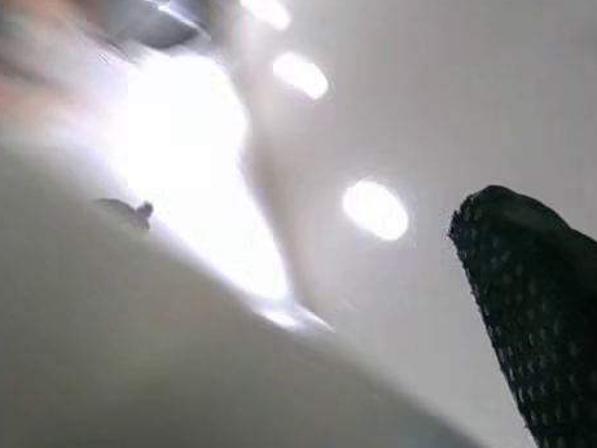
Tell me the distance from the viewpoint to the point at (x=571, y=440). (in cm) about 7.4 cm
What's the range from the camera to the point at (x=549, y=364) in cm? about 7.7 cm
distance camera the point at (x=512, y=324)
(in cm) about 8.5 cm
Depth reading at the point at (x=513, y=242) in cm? about 8.4 cm
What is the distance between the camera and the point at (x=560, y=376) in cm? about 7.6 cm
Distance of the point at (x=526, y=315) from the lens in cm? about 8.2 cm
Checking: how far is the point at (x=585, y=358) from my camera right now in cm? about 7.1 cm
